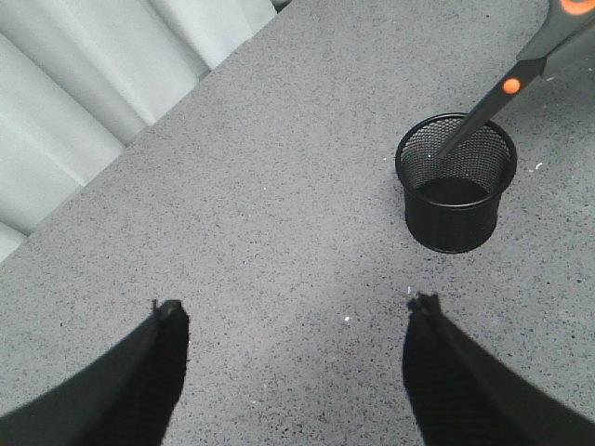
> Estimate the true distance between the spot at x=352, y=188 and the spot at x=214, y=330. (Unit: centimeters) Digits only.
20
> Depth estimate for the spot at x=194, y=32, please. (Unit: centimeters) Digits only.
58
> Is the spot at x=315, y=332 nearer the camera than the spot at x=513, y=96 is?
no
> I'd like the distance from the camera to the spot at x=548, y=123. (Unit: centimeters) Digits only.
46
> Say how far the spot at x=315, y=332 is from the spot at x=513, y=96. (Unit: centimeters) Digits only.
25
> How far back from the lens is the spot at x=352, y=188 in centimeters? Digits only.
48
